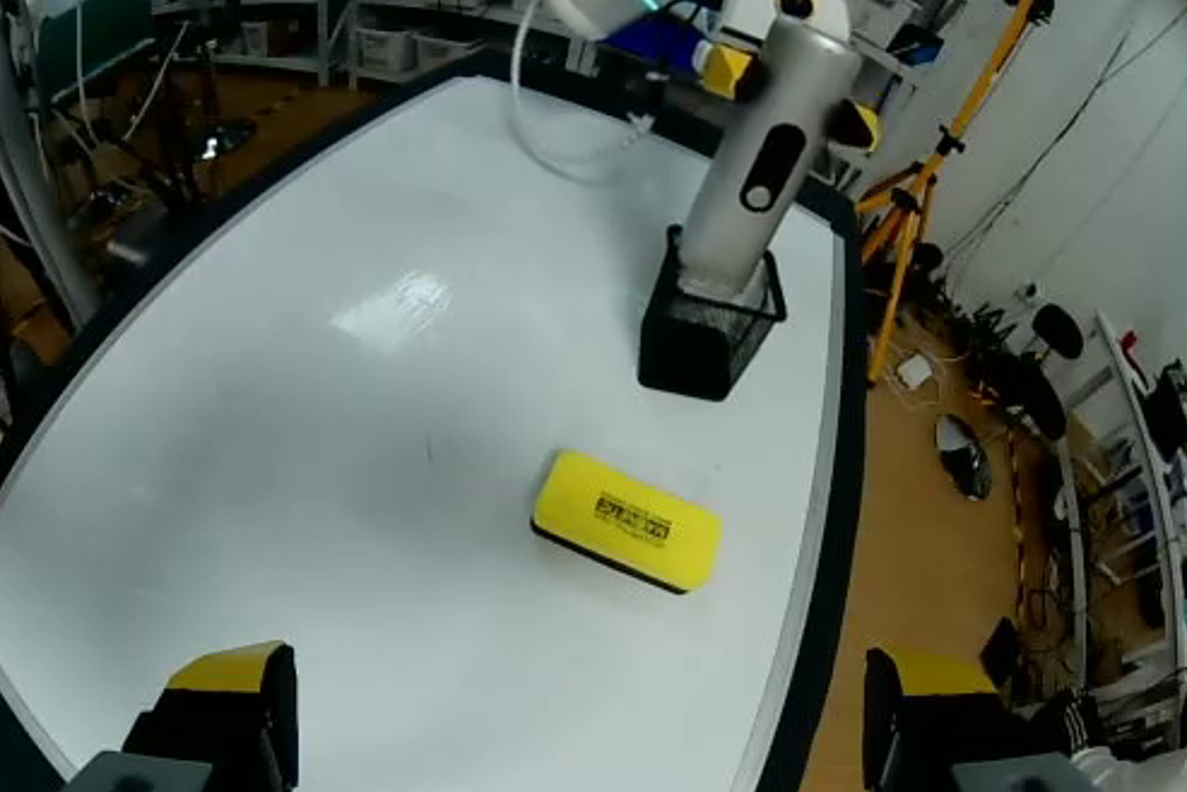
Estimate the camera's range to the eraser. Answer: ~29.1 centimetres
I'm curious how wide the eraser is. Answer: ~5.4 centimetres
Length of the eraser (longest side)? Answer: ~11.3 centimetres
